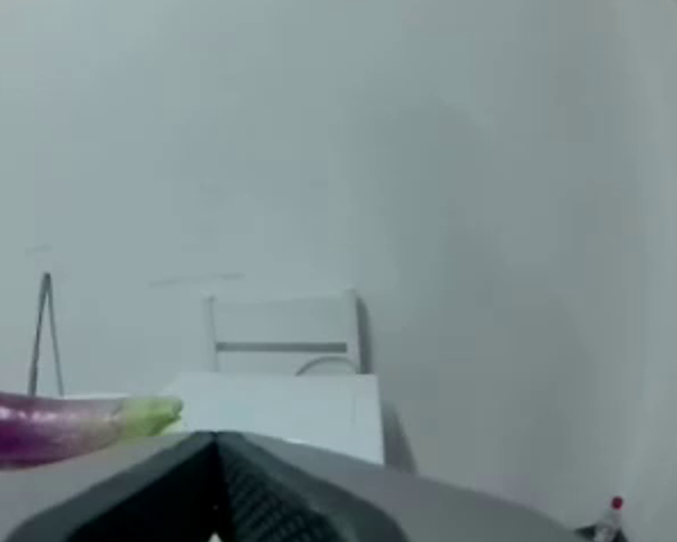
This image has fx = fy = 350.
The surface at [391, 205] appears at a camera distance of 28.0 inches.
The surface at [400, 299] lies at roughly 29.2 inches from the camera.
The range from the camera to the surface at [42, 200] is 29.5 inches.
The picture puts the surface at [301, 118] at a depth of 27.2 inches.
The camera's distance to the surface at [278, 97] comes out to 26.9 inches.
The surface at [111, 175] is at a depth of 28.7 inches.
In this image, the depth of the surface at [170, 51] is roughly 26.3 inches.
